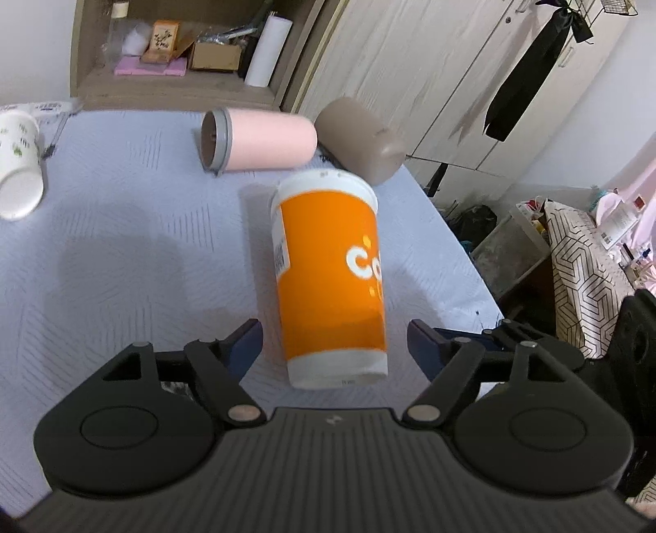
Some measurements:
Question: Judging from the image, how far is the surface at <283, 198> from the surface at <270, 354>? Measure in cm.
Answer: about 10.7 centimetres

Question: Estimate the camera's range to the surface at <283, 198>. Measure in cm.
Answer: about 20.8 centimetres

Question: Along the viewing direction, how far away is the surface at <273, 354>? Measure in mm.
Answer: about 196 millimetres

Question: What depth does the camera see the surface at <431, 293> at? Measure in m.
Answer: about 0.302 metres

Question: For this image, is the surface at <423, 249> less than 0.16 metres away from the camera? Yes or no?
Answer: no

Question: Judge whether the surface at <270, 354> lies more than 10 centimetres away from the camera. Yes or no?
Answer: yes

